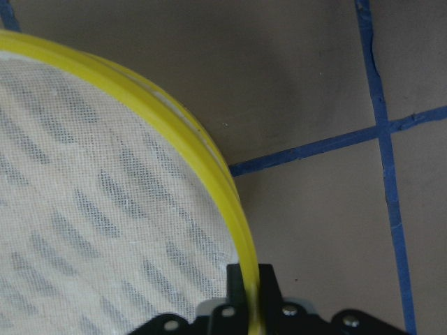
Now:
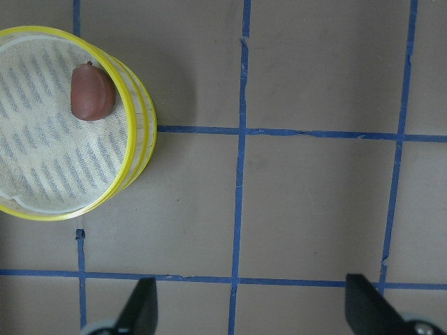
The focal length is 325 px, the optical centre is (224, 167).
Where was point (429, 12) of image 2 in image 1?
out of view
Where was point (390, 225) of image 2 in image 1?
out of view
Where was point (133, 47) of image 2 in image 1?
[137, 34]
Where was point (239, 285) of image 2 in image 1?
out of view
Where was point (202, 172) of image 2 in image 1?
[328, 222]
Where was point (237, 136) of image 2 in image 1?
[375, 141]
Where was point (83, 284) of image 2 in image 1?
out of view
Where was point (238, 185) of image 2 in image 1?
[395, 224]
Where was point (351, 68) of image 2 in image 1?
out of view
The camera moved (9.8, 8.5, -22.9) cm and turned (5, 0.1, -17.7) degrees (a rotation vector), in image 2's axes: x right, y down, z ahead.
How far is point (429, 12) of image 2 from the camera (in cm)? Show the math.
In image 1: out of view, so can't triangulate
Depth by eye ≈ 45.7 cm
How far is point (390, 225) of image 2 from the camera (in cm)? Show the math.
In image 1: out of view, so can't triangulate
Depth by eye ≈ 50.4 cm
